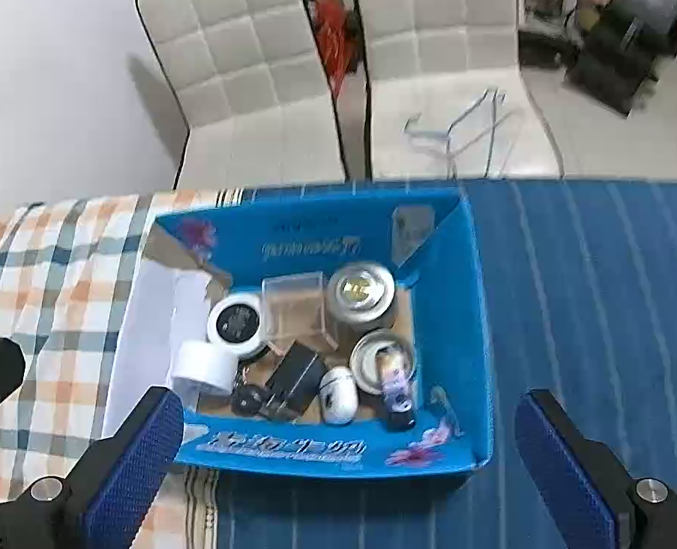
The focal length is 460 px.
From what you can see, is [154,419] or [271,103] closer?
[154,419]

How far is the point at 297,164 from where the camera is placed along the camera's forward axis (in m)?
1.04

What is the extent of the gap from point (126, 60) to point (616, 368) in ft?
4.26

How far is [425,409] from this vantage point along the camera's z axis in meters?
0.42

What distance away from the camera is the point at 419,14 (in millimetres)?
962

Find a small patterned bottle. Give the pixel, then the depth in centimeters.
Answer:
(398, 386), 41.0 centimeters

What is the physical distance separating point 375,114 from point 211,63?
434 mm

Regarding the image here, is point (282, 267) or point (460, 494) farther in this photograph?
point (282, 267)

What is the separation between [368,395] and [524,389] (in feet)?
0.52

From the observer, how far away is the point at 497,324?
1.531 feet

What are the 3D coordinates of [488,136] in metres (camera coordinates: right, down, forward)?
(0.334, -0.307, 0.962)

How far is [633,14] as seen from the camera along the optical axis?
123.1cm

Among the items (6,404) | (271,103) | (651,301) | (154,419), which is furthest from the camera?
(271,103)

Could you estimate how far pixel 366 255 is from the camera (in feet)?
1.58

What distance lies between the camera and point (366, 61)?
3.489ft

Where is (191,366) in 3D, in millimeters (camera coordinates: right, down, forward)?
(-144, 91, 432)

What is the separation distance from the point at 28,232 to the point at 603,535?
2.717ft

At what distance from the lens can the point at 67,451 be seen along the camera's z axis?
0.48 m
